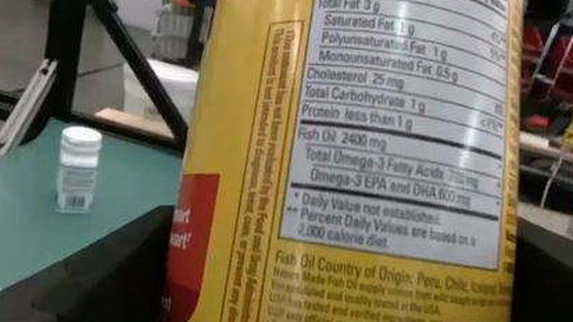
Input: For someone facing the lens head-on, which arm, right or left, would have to reach across their body to touch the white bottle at (82, 139)?
Output: left
Input: Looking at a transparency of this image from the side where it reads correctly, is the white bottle at (82, 139) to the right or left?
Output: left
